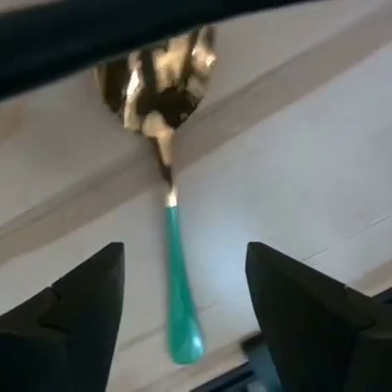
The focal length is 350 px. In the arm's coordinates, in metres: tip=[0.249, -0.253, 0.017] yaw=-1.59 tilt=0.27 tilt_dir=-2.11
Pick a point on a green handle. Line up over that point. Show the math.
Green handle: at (176, 285)
Spot straight below the gripper: (163, 213)
Gap right in the picture ≈ 0.006 m
Gap up in the picture ≈ -0.037 m
Picture right, in the arm's axes = (cos(yaw), sin(yaw)) = (cos(-1.59), sin(-1.59)) = (-0.019, -1.000)
Picture up, in the arm's axes = (-sin(yaw), cos(yaw)) = (1.000, -0.019)
Move = gap right · picture right + gap up · picture up = 0.006 · (-0.019, -1.000) + (-0.037) · (1.000, -0.019) = (-0.037, -0.005) m
Target = tip + move = (0.249, -0.253) + (-0.037, -0.005) = (0.212, -0.258) m
Length of the move = √((-0.037)² + (-0.005)²) = 0.037 m
Lined up to begin with (within 0.02 m)? 0.037 ≥ 0.02, so no
